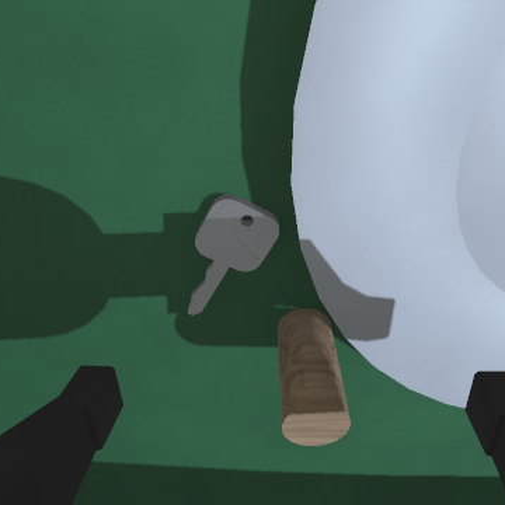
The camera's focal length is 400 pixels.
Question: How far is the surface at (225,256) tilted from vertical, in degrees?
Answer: 88

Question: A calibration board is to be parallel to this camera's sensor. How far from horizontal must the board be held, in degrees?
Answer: 33

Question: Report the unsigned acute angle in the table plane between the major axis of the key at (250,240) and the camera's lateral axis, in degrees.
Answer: 62

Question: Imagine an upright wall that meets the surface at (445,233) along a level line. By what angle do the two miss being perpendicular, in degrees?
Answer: 19

